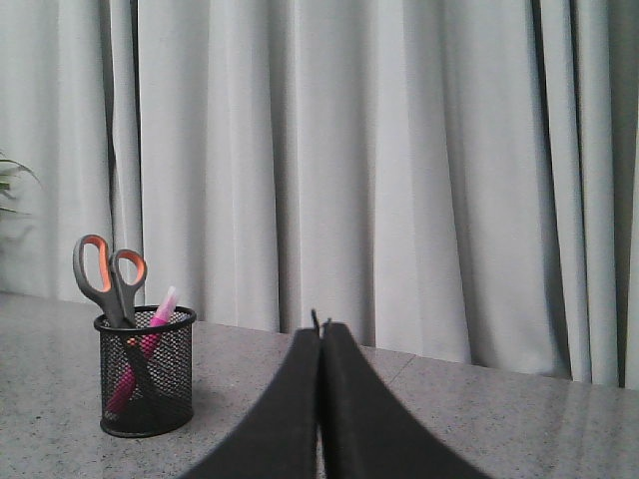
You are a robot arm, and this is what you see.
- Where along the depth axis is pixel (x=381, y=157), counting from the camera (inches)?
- 26 in
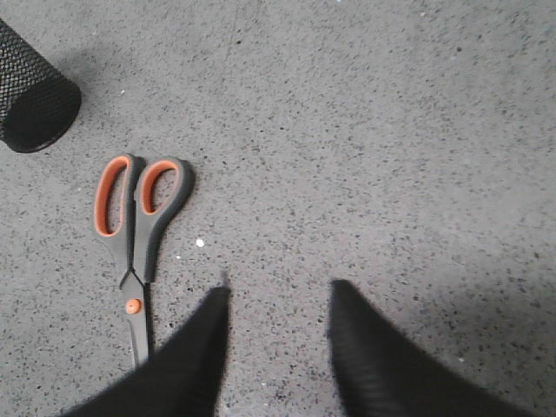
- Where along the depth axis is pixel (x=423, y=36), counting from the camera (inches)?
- 12 in
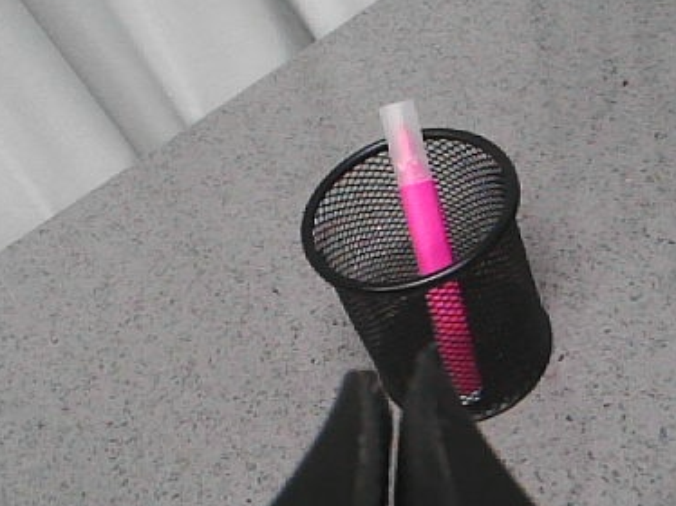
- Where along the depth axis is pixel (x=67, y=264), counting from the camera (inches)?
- 22 in
